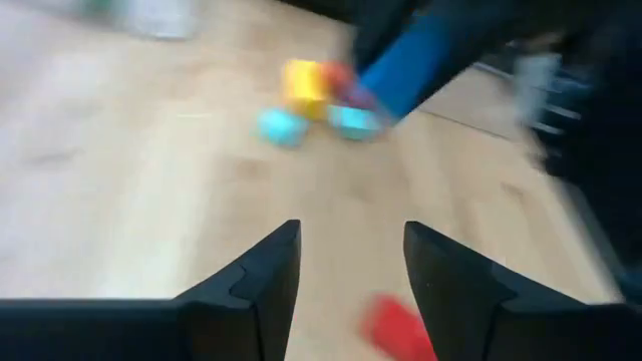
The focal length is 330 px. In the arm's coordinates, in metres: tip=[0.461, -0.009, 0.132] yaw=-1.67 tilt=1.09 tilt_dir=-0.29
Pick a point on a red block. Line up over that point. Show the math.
Red block: at (393, 329)
Going straight down, the gripper lands at: (271, 341)
Error right in the image ≈ 0.076 m
Error up in the image ≈ 0.010 m
Image right, in the arm's axes = (cos(yaw), sin(yaw)) = (cos(-1.67), sin(-1.67)) = (-0.099, -0.995)
Image up, in the arm's axes = (-sin(yaw), cos(yaw)) = (0.995, -0.099)
Move = error right × image right + error up × image up = 0.076 × (-0.099, -0.995) + 0.010 × (0.995, -0.099) = (0.002, -0.077) m
Target = tip + move = (0.461, -0.009) + (0.002, -0.077) = (0.463, -0.086) m
Length of the move = √(0.002² + (-0.077)²) = 0.077 m
Lined up already (within 0.02 m)? 0.077 ≥ 0.02, so no
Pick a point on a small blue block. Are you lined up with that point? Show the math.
Small blue block: at (282, 125)
Going straight down, the gripper lands at: (271, 341)
Error right in the image ≈ -0.014 m (measured in the arm's xy plane; from this camera angle, the point appears right of the landing spot)
Error up in the image ≈ 0.171 m
Image right, in the arm's axes = (cos(yaw), sin(yaw)) = (cos(-1.67), sin(-1.67)) = (-0.099, -0.995)
Image up, in the arm's axes = (-sin(yaw), cos(yaw)) = (0.995, -0.099)
Move = error right × image right + error up × image up = -0.014 × (-0.099, -0.995) + 0.171 × (0.995, -0.099) = (0.172, -0.003) m
Target = tip + move = (0.461, -0.009) + (0.172, -0.003) = (0.633, -0.012) m
Length of the move = √(0.172² + (-0.003)²) = 0.172 m
Lined up (within 0.02 m)? 0.172 ≥ 0.02, so no
